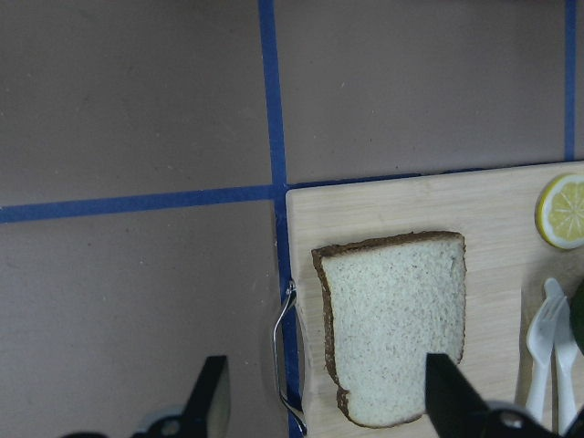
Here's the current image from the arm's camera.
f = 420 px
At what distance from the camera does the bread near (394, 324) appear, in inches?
Around 11.6 in
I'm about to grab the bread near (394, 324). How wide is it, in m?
Around 0.103 m
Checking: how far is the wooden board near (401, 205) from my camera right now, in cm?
Around 29.7 cm
